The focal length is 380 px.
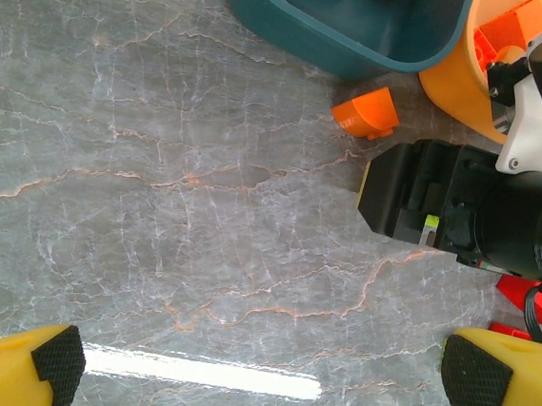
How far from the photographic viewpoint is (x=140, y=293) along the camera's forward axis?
0.805 feet

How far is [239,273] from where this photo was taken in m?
0.269

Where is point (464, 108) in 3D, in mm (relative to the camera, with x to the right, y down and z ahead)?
(150, -73, 296)

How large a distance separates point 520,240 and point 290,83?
0.179 m

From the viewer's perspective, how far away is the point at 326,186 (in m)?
0.291

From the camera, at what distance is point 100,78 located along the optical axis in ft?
0.770

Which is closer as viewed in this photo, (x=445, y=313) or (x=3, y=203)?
(x=3, y=203)

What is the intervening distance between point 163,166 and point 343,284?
16.4 centimetres

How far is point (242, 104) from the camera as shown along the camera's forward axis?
0.267 metres

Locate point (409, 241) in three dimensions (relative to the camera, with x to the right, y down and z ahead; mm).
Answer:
(84, 23, 232)

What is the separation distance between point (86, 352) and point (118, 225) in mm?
84

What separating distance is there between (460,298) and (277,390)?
0.184 metres

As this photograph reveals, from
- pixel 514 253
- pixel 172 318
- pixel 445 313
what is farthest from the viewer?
pixel 445 313

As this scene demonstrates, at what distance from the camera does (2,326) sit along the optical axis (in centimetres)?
21.8

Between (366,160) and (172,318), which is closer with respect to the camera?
(172,318)

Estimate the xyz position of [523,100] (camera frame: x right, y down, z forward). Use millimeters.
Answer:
(135, -55, 204)

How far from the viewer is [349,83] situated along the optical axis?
11.68 inches

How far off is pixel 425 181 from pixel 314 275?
0.368 ft

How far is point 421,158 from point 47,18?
0.241m

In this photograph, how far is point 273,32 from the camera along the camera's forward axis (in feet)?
0.826

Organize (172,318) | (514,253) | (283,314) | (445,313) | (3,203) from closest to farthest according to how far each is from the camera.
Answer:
(514,253)
(3,203)
(172,318)
(283,314)
(445,313)

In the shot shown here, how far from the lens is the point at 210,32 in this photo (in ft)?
0.848

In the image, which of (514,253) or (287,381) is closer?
(514,253)
